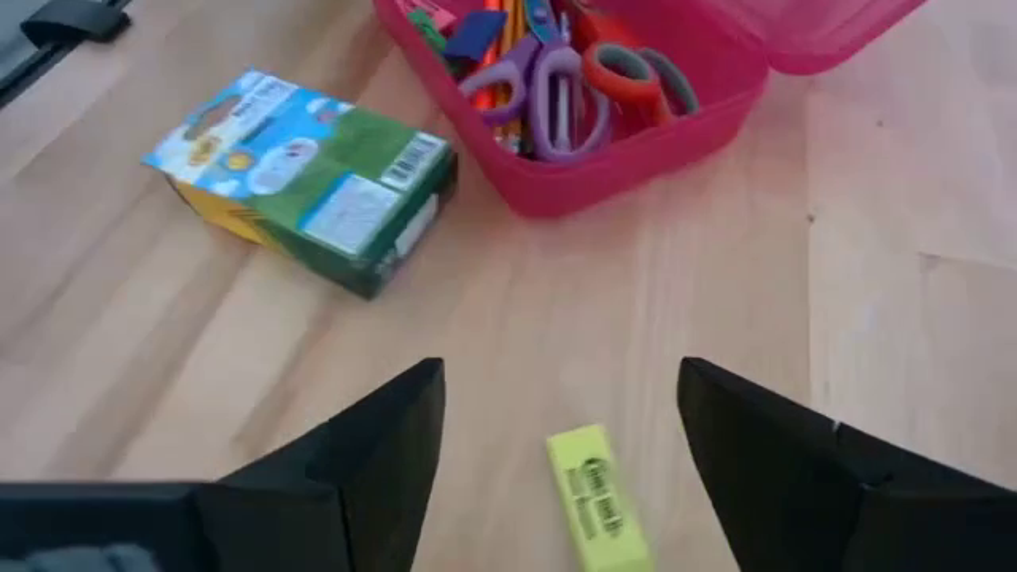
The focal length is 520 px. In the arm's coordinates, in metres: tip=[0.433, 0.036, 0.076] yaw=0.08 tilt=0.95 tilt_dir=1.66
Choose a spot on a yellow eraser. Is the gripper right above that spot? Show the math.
Yellow eraser: at (606, 529)
Spot straight below the gripper: (543, 471)
Error right in the picture ≈ 0.018 m
Error up in the picture ≈ -0.020 m
Picture right, in the arm's axes = (cos(yaw), sin(yaw)) = (cos(0.08), sin(0.08)) = (0.997, 0.080)
Picture up, in the arm's axes = (-sin(yaw), cos(yaw)) = (-0.080, 0.997)
Move = error right * picture right + error up * picture up = 0.018 * (0.997, 0.080) + (-0.020) * (-0.080, 0.997) = (0.020, -0.018) m
Target = tip + move = (0.433, 0.036) + (0.020, -0.018) = (0.453, 0.018) m
Length of the move = sqrt(0.020^2 + (-0.018)^2) = 0.027 m
Lined up (within 0.02 m)? 0.027 >= 0.02, so no
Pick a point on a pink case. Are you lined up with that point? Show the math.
Pink case: at (728, 38)
Spot straight below the gripper: (543, 471)
Error right in the picture ≈ 0.095 m
Error up in the picture ≈ 0.193 m
Picture right, in the arm's axes = (cos(yaw), sin(yaw)) = (cos(0.08), sin(0.08)) = (0.997, 0.080)
Picture up, in the arm's axes = (-sin(yaw), cos(yaw)) = (-0.080, 0.997)
Move = error right * picture right + error up * picture up = 0.095 * (0.997, 0.080) + 0.193 * (-0.080, 0.997) = (0.079, 0.200) m
Target = tip + move = (0.433, 0.036) + (0.079, 0.200) = (0.512, 0.236) m
Length of the move = sqrt(0.079^2 + 0.200^2) = 0.215 m
Lined up (within 0.02 m)? 0.215 >= 0.02, so no
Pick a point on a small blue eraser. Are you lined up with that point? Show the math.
Small blue eraser: at (479, 30)
Spot straight below the gripper: (543, 471)
Error right in the picture ≈ -0.028 m
Error up in the picture ≈ 0.227 m
Picture right, in the arm's axes = (cos(yaw), sin(yaw)) = (cos(0.08), sin(0.08)) = (0.997, 0.080)
Picture up, in the arm's axes = (-sin(yaw), cos(yaw)) = (-0.080, 0.997)
Move = error right * picture right + error up * picture up = -0.028 * (0.997, 0.080) + 0.227 * (-0.080, 0.997) = (-0.046, 0.224) m
Target = tip + move = (0.433, 0.036) + (-0.046, 0.224) = (0.387, 0.260) m
Length of the move = sqrt((-0.046)^2 + 0.224^2) = 0.229 m
Lined up (within 0.02 m)? 0.229 >= 0.02, so no
